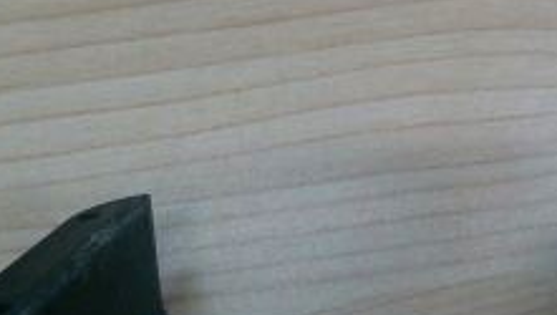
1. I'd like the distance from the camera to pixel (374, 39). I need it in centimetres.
13.1 centimetres
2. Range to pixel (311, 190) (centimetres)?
11.2 centimetres
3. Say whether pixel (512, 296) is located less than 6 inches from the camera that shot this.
Yes
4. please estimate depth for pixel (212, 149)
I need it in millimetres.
119 millimetres
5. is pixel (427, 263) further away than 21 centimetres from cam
No
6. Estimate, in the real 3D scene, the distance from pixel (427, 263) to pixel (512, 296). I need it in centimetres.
1.7 centimetres
